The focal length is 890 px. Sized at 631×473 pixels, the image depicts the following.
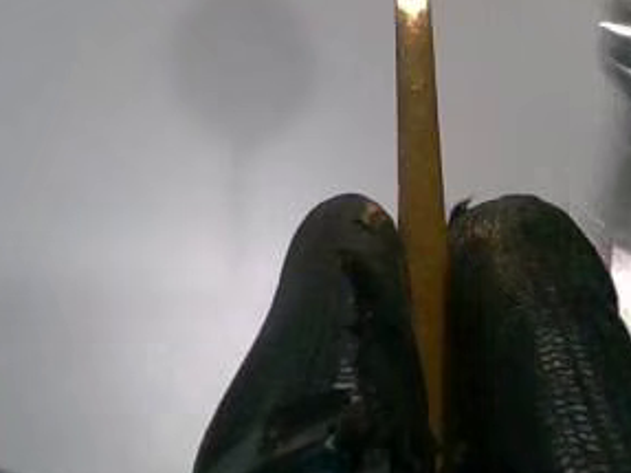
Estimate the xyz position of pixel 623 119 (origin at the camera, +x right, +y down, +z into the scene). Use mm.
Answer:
(89, -33, 250)

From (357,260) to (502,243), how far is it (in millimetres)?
14

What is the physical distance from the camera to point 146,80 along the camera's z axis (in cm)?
25.2

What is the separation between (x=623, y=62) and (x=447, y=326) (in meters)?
0.206

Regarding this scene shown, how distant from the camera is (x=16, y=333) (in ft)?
0.657

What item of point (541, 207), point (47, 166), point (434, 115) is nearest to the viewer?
point (541, 207)

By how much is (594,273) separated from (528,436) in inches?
0.78

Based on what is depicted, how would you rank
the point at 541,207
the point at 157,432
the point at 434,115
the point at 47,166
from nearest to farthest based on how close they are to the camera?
1. the point at 541,207
2. the point at 434,115
3. the point at 157,432
4. the point at 47,166

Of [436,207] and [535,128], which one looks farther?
[535,128]

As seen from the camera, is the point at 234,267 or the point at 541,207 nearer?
the point at 541,207

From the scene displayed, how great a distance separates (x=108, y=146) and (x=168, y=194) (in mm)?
24

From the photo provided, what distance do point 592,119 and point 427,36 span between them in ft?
0.472

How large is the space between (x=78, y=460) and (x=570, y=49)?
0.602 ft

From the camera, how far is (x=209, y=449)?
2.66 inches

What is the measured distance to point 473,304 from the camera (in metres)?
0.078

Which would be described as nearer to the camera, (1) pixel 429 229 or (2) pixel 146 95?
(1) pixel 429 229

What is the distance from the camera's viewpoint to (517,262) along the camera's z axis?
0.254 ft

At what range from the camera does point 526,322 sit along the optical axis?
0.234 ft

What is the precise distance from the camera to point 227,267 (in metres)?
0.213

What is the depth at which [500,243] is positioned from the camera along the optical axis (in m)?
0.081

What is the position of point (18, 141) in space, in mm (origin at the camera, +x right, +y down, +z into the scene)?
(-78, -25, 236)

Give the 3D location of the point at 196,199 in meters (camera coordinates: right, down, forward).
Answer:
(-0.030, -0.010, 0.226)

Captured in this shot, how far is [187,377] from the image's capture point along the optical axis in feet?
0.640
